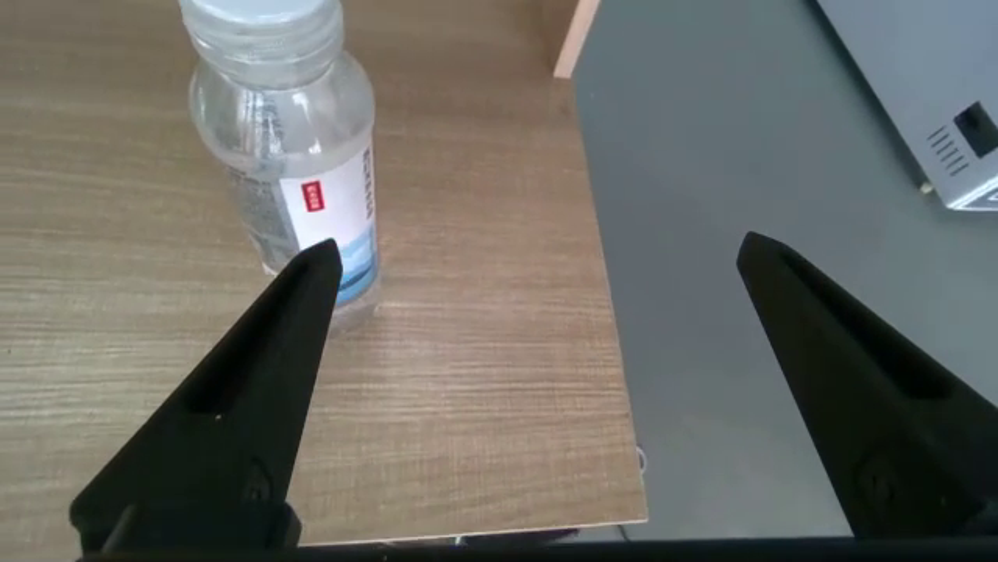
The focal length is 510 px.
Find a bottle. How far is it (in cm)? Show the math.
Pixel: (283, 96)
Edges: (228, 169), (372, 155)
Size in the image = sqrt((372 - 228)^2 + (169 - 155)^2) = 145 px
Physical size ≈ 4.8 cm
Distance from the camera = focal length * physical size / size in the image = 510 * 4.8 / 145 = 16.9 cm
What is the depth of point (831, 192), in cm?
152.8
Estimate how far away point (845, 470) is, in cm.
8.5
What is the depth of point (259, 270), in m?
0.29
